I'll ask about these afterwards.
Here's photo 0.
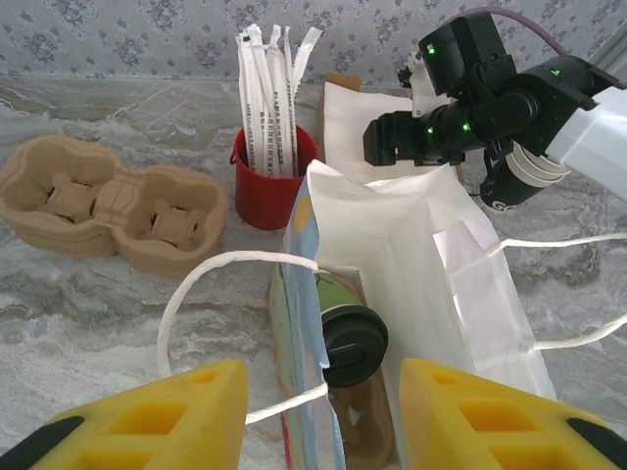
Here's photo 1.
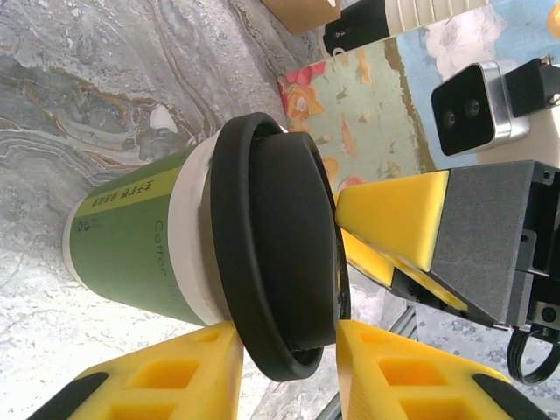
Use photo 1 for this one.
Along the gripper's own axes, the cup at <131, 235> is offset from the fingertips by 6 centimeters to the left, 1 centimeter up and 3 centimeters forward.
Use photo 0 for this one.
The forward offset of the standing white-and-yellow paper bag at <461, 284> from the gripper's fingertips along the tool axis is 17 centimeters.
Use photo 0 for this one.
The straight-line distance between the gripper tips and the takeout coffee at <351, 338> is 26 centimeters.
